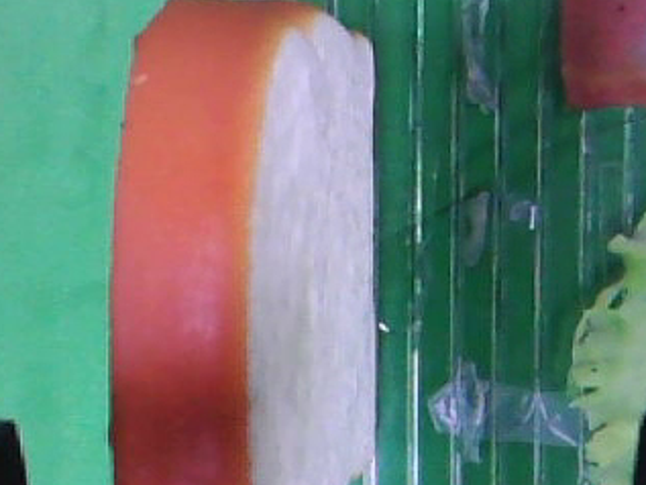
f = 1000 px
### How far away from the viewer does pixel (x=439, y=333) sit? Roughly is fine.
approx. 10 inches

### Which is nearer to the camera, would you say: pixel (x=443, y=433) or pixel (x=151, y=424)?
pixel (x=151, y=424)

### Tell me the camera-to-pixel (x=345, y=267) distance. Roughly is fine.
approx. 8 inches

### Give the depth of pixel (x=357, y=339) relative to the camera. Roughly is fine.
approx. 8 inches

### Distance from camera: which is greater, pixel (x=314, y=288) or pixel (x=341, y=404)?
pixel (x=341, y=404)

